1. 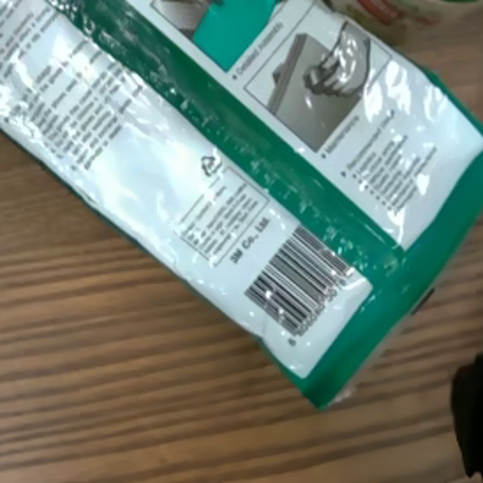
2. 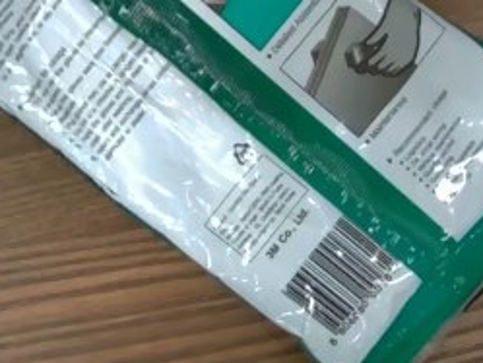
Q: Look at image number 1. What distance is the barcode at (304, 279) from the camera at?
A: The camera is 0.231 meters from the barcode at (304, 279).
